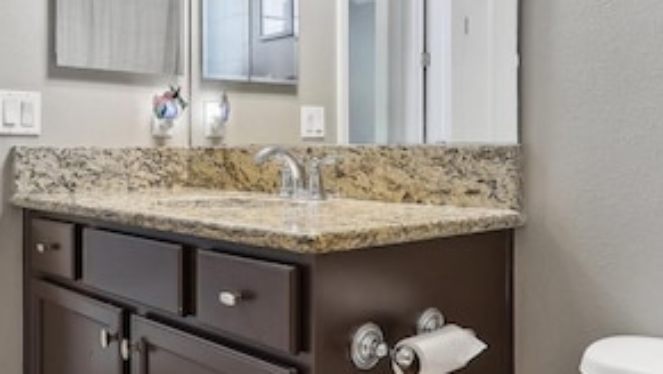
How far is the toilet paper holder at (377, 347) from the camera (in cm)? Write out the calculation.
Edge pixels: (350, 360), (439, 309)
Real size: about 15.6 cm
Size in the image = sqrt((439 - 350)^2 + (360 - 309)^2) = 103 px
Focal length: about 710 px
Depth = focal length * real size / size in the image = 710 * 15.6 / 103 = 107.5 cm
